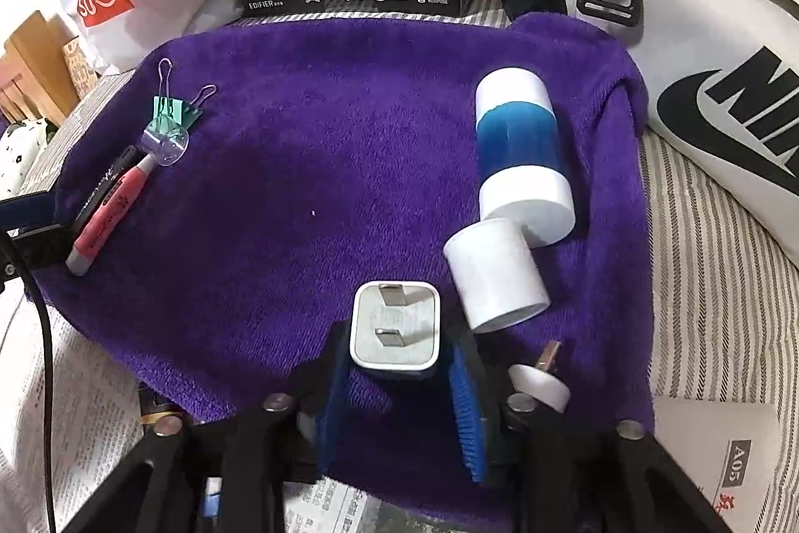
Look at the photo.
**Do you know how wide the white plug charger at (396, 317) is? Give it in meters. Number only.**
0.026

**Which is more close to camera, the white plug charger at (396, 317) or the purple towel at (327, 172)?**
white plug charger

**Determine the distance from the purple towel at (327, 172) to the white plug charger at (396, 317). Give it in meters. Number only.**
0.092

